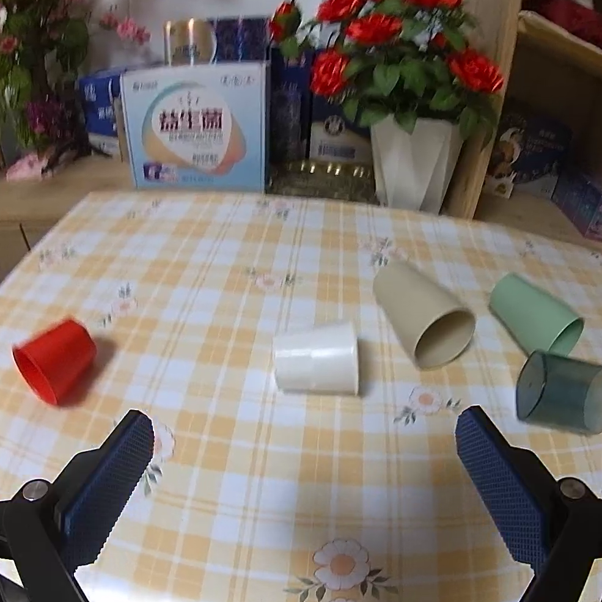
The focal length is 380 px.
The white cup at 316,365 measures 0.07m across.
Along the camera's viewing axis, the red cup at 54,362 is 0.27m out.
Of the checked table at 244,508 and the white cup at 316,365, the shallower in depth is the checked table.
